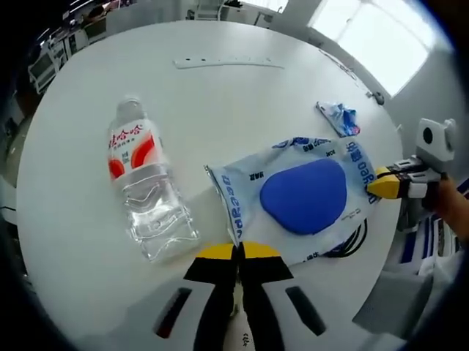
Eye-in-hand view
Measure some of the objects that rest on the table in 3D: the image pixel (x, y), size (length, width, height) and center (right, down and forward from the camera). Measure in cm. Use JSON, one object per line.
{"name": "clear plastic water bottle", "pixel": [158, 219], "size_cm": [16.3, 4.8, 5.5], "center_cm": [-8.4, -0.9, 12.0]}

